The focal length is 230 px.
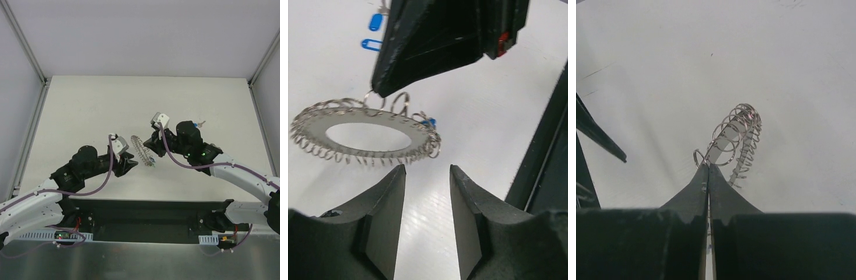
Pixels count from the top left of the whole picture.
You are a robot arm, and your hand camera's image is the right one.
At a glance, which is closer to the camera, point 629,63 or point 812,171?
point 812,171

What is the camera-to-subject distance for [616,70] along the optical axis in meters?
0.419

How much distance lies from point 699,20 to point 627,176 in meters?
0.328

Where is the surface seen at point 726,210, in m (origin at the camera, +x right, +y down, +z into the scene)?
(0.004, 0.024, 0.078)

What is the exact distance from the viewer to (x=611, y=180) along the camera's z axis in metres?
0.340

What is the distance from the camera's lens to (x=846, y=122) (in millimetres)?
347

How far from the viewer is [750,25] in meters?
0.433

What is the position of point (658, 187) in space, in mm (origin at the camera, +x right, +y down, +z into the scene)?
(-84, 69, 331)

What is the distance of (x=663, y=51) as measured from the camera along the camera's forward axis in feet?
1.401

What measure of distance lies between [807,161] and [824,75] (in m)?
0.155

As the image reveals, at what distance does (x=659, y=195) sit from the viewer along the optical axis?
1.070 feet

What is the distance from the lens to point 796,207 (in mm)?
307

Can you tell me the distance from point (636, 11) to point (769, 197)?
0.453m

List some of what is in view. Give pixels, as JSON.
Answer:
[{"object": "ring", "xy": [731, 137]}]

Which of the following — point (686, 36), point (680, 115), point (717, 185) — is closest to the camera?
point (717, 185)

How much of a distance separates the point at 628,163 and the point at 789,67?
310mm

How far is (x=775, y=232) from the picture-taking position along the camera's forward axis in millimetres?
32

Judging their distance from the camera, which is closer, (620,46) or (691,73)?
(691,73)
